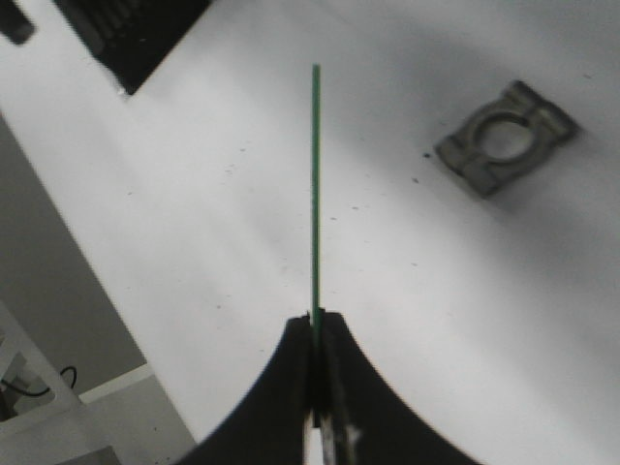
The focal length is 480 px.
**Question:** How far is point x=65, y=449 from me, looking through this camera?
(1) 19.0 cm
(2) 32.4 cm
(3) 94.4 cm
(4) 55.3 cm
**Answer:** (4)

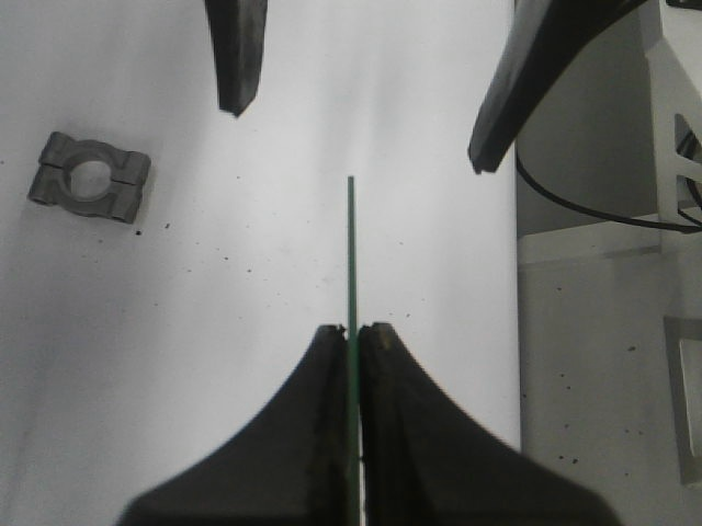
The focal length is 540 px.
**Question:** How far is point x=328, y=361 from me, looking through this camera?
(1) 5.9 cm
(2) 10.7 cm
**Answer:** (2)

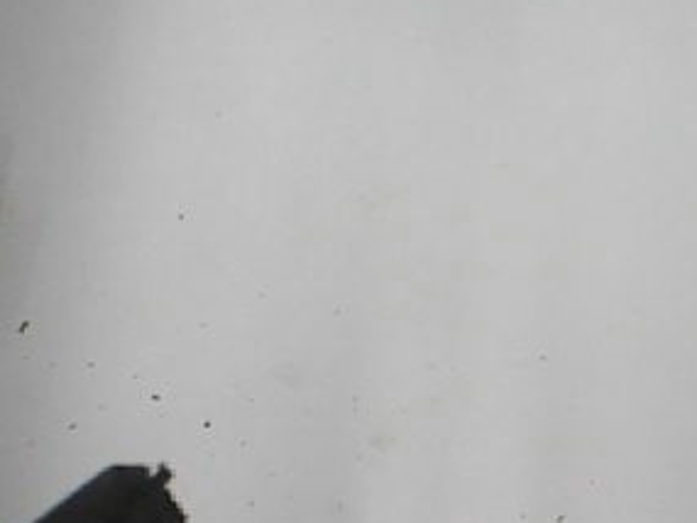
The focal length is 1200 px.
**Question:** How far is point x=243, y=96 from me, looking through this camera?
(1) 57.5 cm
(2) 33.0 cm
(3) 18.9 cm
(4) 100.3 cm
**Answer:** (2)

